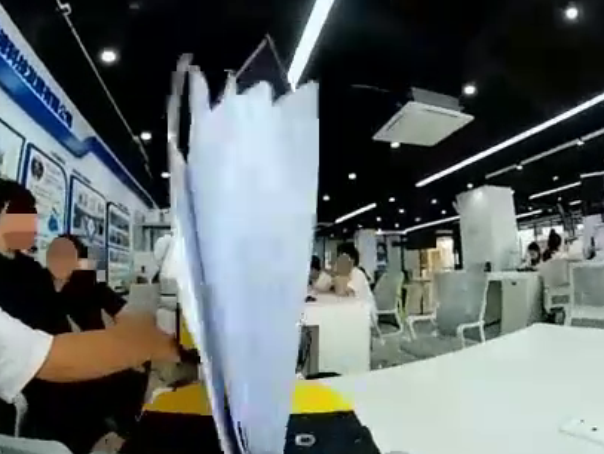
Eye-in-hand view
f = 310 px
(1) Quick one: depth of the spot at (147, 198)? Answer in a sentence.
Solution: It's about 495 cm away.
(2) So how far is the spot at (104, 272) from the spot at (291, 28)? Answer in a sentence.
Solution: I get 321 cm.
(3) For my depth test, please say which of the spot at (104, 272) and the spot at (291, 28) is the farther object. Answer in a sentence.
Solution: The spot at (104, 272) is the farther one.
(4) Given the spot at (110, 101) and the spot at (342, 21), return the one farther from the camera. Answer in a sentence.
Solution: The spot at (110, 101) lies farther out.
